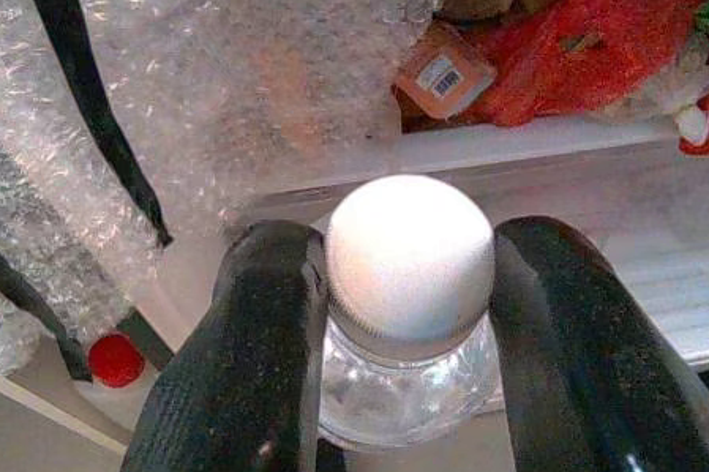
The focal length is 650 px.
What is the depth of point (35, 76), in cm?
18.2
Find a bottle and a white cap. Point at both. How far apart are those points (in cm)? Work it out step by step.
Bottle: at (411, 352), depth: about 9.4 cm
White cap: at (408, 239), depth: about 9.4 cm
Offset across the image: about 1.7 cm
Depth offset = 9.4 - 9.4 = 0.0 cm
Distance = sqrt(offset across the image^2 + depth offset^2) = sqrt(1.7^2 + 0.0^2) = 1.7 cm
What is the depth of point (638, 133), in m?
0.46
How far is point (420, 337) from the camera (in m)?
0.09
